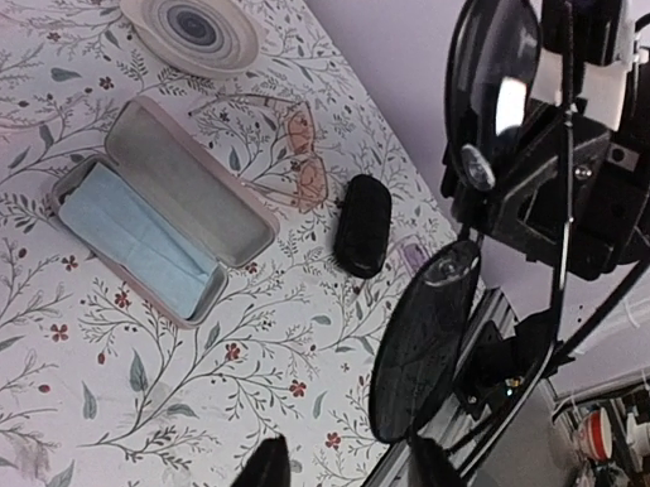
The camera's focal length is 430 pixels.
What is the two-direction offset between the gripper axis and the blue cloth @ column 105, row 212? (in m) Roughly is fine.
0.19 left, then 0.03 down
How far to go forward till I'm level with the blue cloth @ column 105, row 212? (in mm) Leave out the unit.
224
